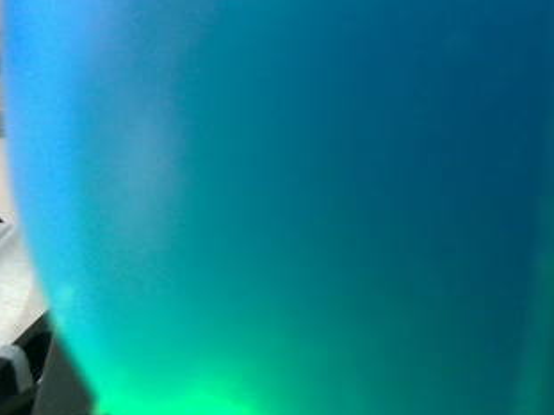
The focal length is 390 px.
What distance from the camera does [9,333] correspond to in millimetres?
328

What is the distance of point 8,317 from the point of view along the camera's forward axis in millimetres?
331

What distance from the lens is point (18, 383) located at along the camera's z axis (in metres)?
0.069

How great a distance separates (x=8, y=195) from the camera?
1153 mm

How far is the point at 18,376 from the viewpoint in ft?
0.227

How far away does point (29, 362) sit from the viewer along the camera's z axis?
0.072 metres
